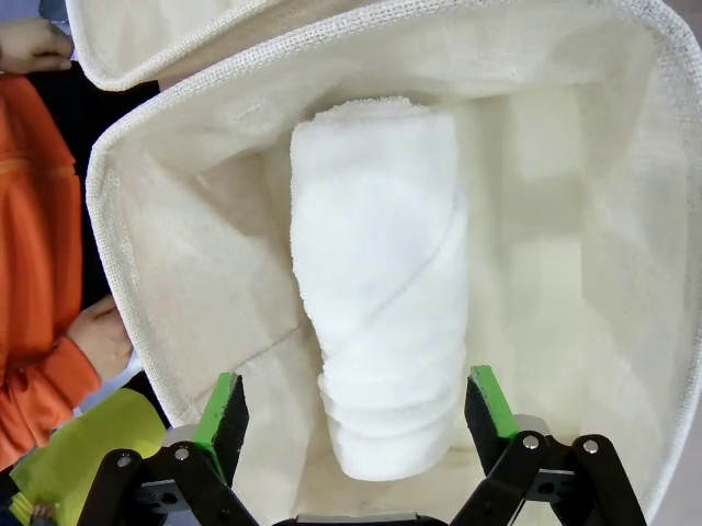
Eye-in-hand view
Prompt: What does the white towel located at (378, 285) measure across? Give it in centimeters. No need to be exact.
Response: 8

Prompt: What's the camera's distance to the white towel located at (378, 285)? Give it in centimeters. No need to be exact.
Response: 17

